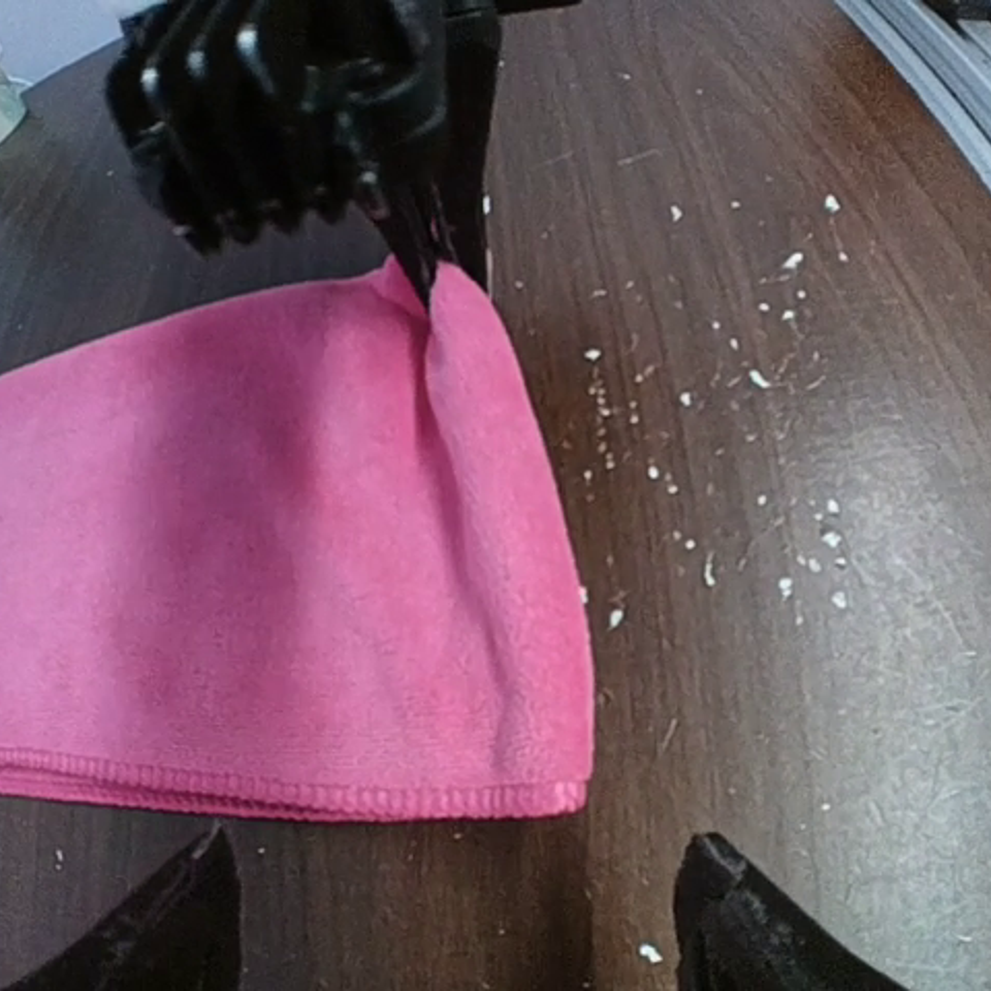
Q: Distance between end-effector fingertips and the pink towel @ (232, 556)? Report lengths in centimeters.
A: 11.1
